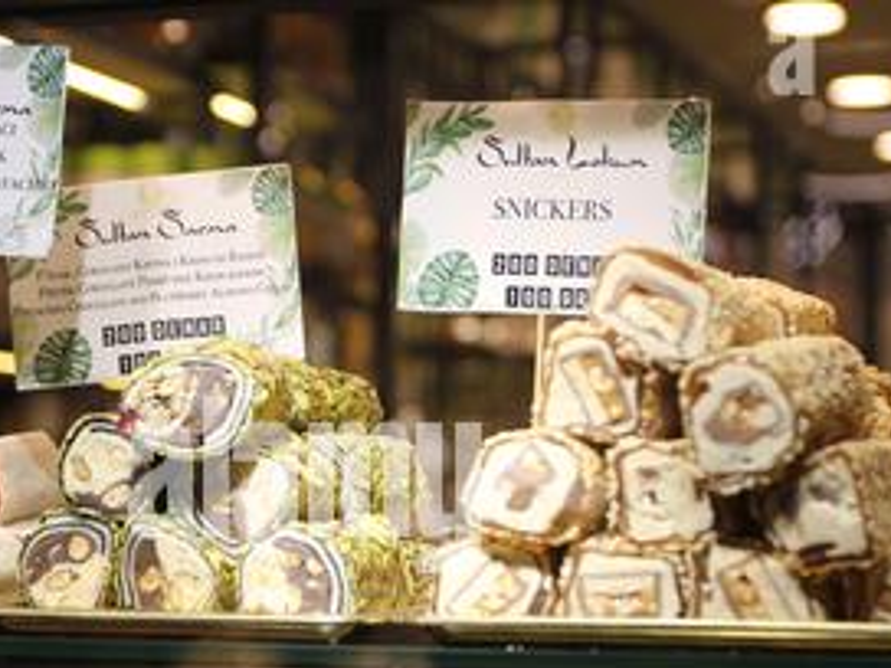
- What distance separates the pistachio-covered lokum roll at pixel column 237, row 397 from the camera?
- Close to 95.8 centimetres.
